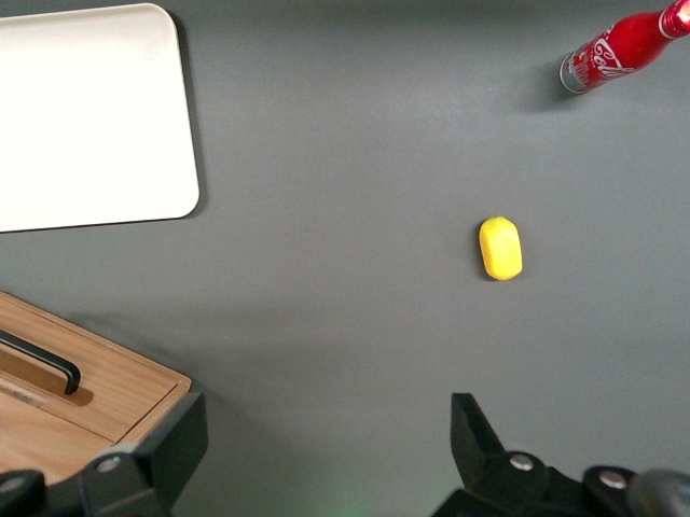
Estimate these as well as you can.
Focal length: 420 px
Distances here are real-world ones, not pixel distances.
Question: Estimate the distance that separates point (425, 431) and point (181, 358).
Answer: 37.2 cm.

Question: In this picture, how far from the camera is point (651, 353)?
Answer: 57.6 cm.

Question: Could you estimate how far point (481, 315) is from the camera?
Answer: 57.4 cm.

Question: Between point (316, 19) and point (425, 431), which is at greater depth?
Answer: Point (425, 431).

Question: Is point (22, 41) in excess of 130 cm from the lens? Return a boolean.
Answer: False

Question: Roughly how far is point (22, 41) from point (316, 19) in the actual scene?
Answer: 38.1 cm.

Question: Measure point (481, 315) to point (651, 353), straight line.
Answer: 24.8 cm.

